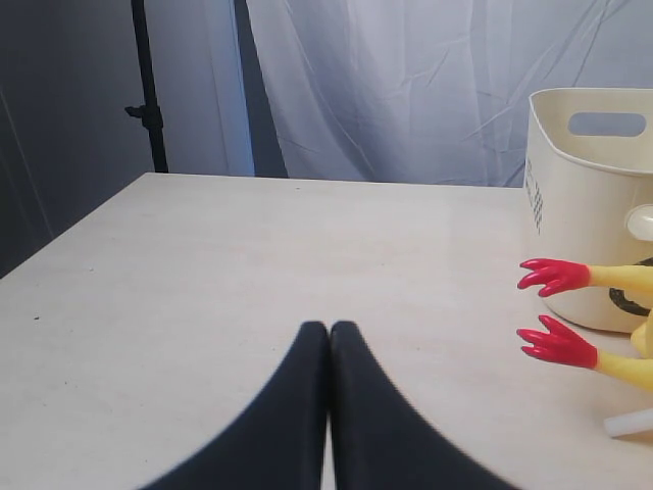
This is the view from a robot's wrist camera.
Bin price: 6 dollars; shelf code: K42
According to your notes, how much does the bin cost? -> The bin costs 6 dollars.
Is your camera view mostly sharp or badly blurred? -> Mostly sharp.
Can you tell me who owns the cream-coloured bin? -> I can't tell who owns the bin from this view.
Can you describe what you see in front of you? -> I see a mostly empty pale tabletop with a cream-coloured bin and yellow rubbery legs with red feet at the right, a pale curtain and a black pole behind, and dark gripper fingers at the bottom.
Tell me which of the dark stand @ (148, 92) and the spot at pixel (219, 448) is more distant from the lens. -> The dark stand @ (148, 92)
